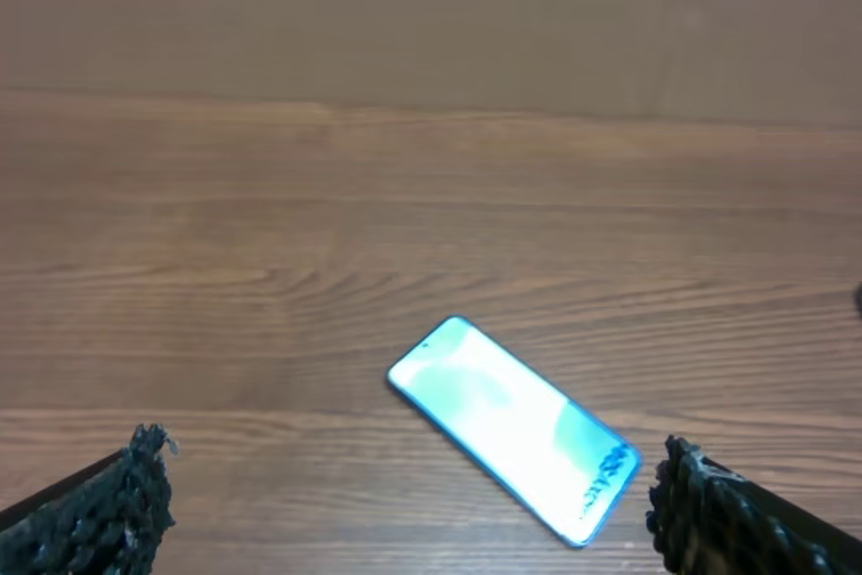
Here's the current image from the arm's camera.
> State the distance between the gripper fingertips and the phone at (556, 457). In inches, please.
roughly 9.7 in
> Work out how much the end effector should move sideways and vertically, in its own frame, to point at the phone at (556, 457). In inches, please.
3.3 in right, 6.3 in down
